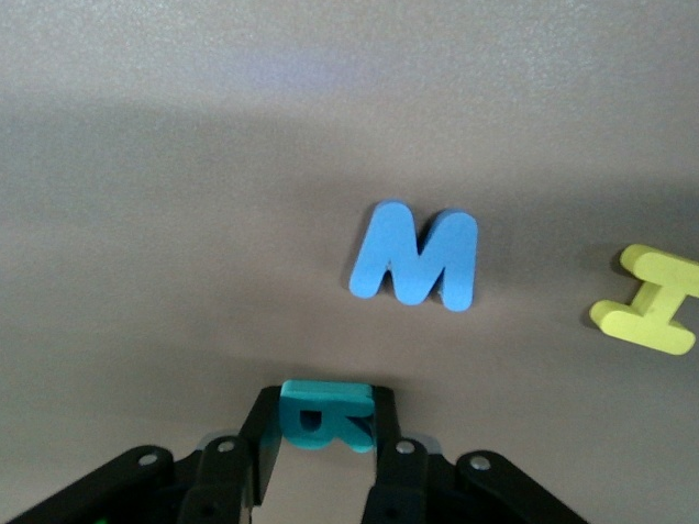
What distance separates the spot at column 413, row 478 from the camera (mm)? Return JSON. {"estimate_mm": 102}
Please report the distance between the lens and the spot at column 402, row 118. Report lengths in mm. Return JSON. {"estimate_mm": 122}
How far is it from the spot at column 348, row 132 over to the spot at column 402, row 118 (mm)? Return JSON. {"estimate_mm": 16}
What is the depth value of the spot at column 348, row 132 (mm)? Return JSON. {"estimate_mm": 124}
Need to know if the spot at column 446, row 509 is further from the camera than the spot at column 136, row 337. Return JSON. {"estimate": false}
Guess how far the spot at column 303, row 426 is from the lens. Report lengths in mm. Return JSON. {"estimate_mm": 151}
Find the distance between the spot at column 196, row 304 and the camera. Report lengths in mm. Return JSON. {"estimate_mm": 144}
